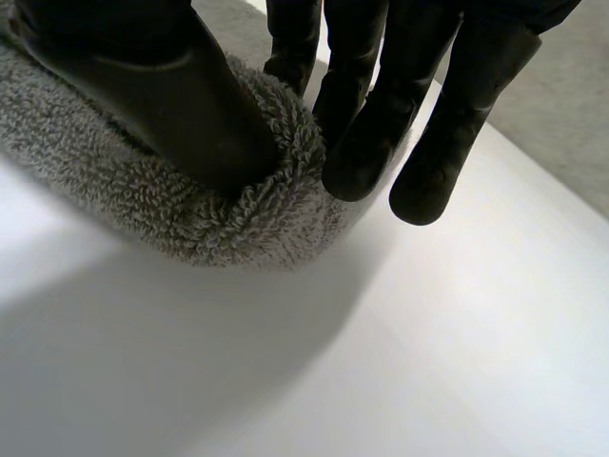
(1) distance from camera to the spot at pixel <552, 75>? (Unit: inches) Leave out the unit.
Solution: 20.7
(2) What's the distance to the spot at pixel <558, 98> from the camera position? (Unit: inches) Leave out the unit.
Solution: 20.9
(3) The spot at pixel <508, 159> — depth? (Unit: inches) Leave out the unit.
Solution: 19.6
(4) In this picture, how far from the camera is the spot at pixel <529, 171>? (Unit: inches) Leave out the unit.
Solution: 20.1
